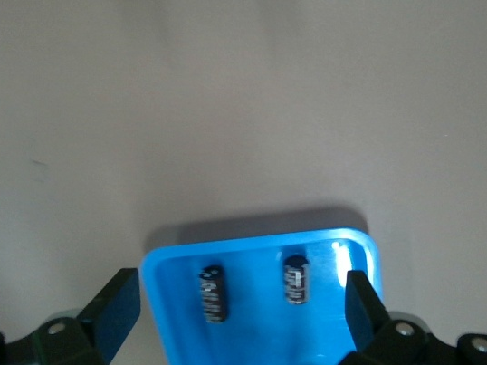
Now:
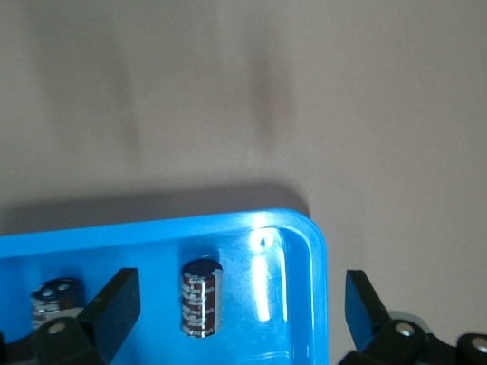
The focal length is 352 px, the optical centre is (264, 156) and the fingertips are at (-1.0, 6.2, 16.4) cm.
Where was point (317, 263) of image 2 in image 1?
[372, 262]
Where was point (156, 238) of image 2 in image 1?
[265, 246]
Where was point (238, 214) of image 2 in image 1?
[317, 231]
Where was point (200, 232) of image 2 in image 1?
[293, 242]
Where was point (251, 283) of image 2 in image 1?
[329, 271]
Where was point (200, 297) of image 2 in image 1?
[295, 281]
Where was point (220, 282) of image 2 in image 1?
[308, 270]
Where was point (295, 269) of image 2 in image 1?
[358, 264]
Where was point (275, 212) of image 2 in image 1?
[342, 230]
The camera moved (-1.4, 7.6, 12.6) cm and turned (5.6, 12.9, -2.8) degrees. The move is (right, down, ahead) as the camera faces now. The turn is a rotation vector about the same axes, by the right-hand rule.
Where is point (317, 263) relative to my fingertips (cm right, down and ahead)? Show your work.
Match in image 1: (372, 262)
Lens distortion: small
With the camera's turn undone = (372, 262) rotated by (-5.6, -12.9, 2.8) degrees = (286, 299)
Disparity in y = 299 - 263 = 36 px
Pixels from centre = 299 - 156 = 143 px
Depth = (focal length * move down - pixels from centre * move ahead) / disparity = (352 * 7.6 - 143 * 12.6) / 36 = (2675.2 - 1801.8) / 36 = 873.4 / 36 = 24.3 cm
Right of the camera = (x - centre x) * depth / focal length = (317 - 264) * 24.3 / 352 = 3.7 cm
Down from the camera = (y - centre y) * depth / focal length = (263 - 156) * 24.3 / 352 = 7.4 cm
From the fingertips = (right, down, depth) - fingertips = (3.7, 7.4, 24.3) - (-1.0, 6.2, 16.4) = (4.7, 1.2, 7.9) cm
Would closing now pinch that exact spot? no
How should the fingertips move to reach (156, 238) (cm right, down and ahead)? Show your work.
Match in image 1: (265, 246)
Lens distortion: small
With the camera's turn undone = (265, 246) rotated by (-5.6, -12.9, 2.8) degrees = (178, 285)
Disparity in y = 285 - 238 = 47 px
Pixels from centre = 285 - 156 = 129 px
Depth = (focal length * move down - pixels from centre * move ahead) / disparity = (352 * 7.6 - 129 * 12.6) / 47 = (2675.2 - 1625.4) / 47 = 1049.8 / 47 = 22.3 cm
Right of the camera = (x - centre x) * depth / focal length = (156 - 264) * 22.3 / 352 = -6.8 cm
Down from the camera = (y - centre y) * depth / focal length = (238 - 156) * 22.3 / 352 = 5.2 cm
From the fingertips = (right, down, depth) - fingertips = (-6.8, 5.2, 22.3) - (-1.0, 6.2, 16.4) = (-5.8, -1.0, 5.9) cm
Would closing now pinch that exact spot? no
